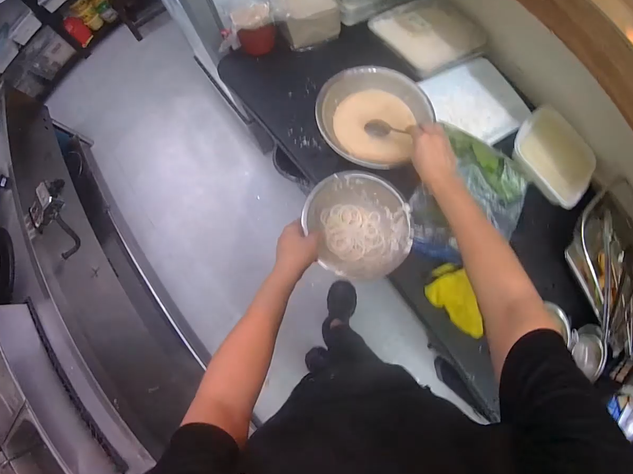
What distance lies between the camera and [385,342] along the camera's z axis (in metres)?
1.439

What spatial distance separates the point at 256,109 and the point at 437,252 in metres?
0.509

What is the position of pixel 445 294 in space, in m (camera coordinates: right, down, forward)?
(0.248, 0.107, 0.582)

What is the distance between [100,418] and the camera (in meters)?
0.553

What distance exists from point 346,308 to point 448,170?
91.9cm

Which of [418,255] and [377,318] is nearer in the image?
[418,255]

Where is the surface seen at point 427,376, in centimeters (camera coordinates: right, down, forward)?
(46.6, 57.9, 121.1)

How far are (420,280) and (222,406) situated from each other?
43.6 cm

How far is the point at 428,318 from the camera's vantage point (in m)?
0.607

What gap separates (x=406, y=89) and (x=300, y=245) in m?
0.407

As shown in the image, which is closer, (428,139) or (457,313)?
(428,139)

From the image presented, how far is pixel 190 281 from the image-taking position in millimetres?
1353

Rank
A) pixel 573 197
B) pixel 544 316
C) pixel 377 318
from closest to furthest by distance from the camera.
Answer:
pixel 544 316 → pixel 573 197 → pixel 377 318

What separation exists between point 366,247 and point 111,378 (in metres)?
0.677

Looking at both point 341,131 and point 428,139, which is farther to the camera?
point 341,131

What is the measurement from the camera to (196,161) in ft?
4.867

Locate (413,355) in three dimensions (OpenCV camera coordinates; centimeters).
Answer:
(43.1, 52.2, 132.6)

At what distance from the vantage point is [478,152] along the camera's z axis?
59.6cm

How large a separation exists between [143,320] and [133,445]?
0.520 metres

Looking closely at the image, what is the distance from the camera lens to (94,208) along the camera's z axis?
1.218m

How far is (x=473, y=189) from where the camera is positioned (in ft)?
2.009

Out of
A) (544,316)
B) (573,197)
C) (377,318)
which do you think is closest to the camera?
(544,316)

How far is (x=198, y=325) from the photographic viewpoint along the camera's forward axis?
124.5cm
